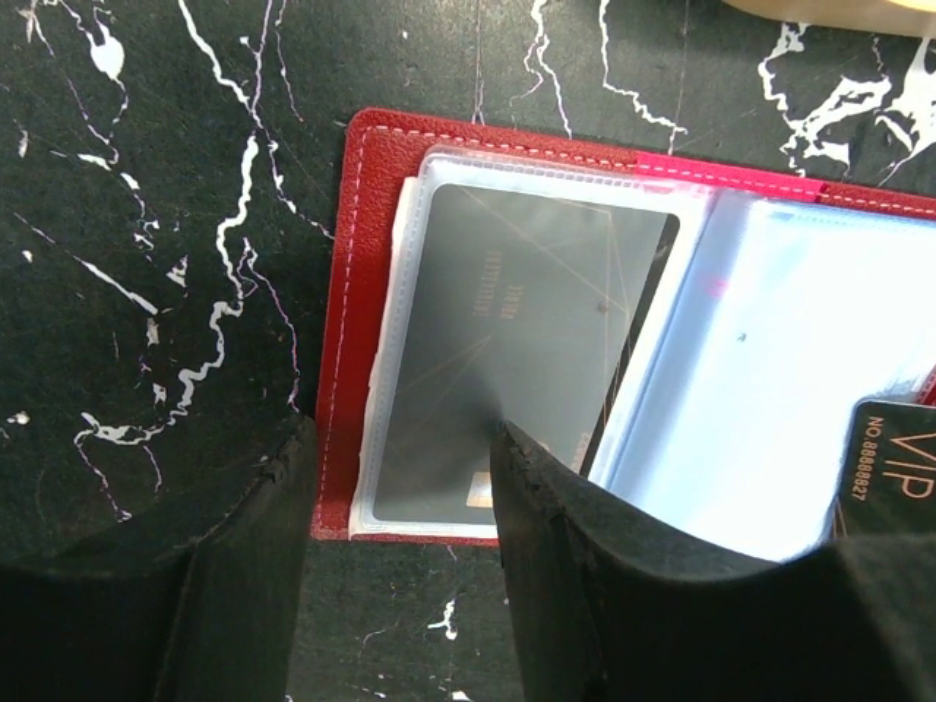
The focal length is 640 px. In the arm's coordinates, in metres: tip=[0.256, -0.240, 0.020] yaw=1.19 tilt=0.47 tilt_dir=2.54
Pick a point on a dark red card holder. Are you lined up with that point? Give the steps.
Dark red card holder: pixel (389, 138)
Spot straight below the gripper: (401, 432)
Offset right in the picture ≈ -0.003 m
Offset up in the picture ≈ 0.066 m
Picture right, in the arm's axes = (cos(yaw), sin(yaw)) = (cos(1.19), sin(1.19)) = (0.372, 0.928)
Picture up, in the arm's axes = (-sin(yaw), cos(yaw)) = (-0.928, 0.372)
Move = offset right × picture right + offset up × picture up = -0.003 × (0.372, 0.928) + 0.066 × (-0.928, 0.372) = (-0.062, 0.022) m
Target = tip + move = (0.256, -0.240) + (-0.062, 0.022) = (0.194, -0.218) m
Length of the move = √((-0.062)² + 0.022²) = 0.066 m
Lined up (within 0.02 m)? 0.066 ≥ 0.02, so no
